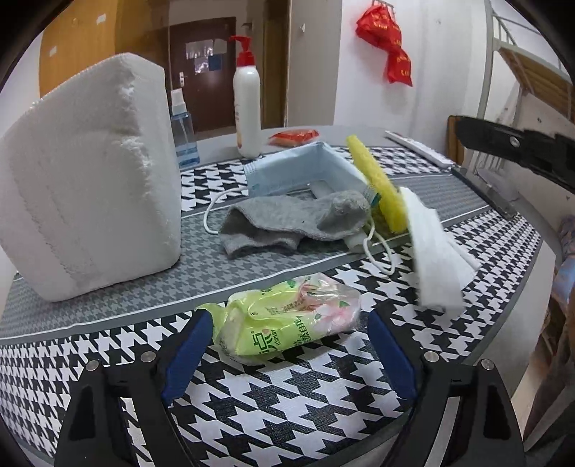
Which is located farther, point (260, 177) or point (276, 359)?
point (260, 177)

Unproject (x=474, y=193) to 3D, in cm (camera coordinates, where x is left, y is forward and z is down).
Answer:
(-34.4, 29.4, -10.4)

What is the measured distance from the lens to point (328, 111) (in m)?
1.23

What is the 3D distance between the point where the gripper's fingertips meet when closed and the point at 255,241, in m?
0.07

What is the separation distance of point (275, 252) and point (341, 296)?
0.08m

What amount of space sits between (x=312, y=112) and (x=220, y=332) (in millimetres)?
1691

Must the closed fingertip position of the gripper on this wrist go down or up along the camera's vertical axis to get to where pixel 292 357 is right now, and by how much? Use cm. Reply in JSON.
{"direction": "down", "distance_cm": 2.8}

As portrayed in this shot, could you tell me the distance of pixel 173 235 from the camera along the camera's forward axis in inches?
5.93

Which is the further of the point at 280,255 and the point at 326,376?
the point at 280,255

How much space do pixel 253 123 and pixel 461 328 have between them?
1.123 feet

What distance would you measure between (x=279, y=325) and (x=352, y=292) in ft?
0.16

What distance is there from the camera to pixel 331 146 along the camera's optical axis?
366mm

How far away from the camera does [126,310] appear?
131 millimetres

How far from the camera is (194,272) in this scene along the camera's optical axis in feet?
0.53

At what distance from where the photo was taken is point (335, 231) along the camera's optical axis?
17.6 cm

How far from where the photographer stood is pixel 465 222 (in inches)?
8.78

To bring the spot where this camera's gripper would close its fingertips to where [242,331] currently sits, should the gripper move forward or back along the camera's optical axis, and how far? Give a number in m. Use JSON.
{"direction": "back", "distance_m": 0.034}

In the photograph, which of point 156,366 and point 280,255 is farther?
point 280,255

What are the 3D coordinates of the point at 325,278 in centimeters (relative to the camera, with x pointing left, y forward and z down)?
(-2.1, 12.8, 1.7)

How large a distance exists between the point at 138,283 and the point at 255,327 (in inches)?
4.72

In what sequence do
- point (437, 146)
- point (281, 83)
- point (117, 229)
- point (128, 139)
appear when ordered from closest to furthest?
point (128, 139), point (117, 229), point (437, 146), point (281, 83)

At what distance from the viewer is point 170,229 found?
146 millimetres

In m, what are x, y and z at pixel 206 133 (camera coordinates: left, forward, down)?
(1.311, 2.968, -1.827)

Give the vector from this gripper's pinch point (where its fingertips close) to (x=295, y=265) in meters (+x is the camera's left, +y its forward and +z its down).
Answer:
(-0.005, 0.038, -0.023)

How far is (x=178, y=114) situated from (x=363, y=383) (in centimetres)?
37.5

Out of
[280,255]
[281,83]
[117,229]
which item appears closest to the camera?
[117,229]

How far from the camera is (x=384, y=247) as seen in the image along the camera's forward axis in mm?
185
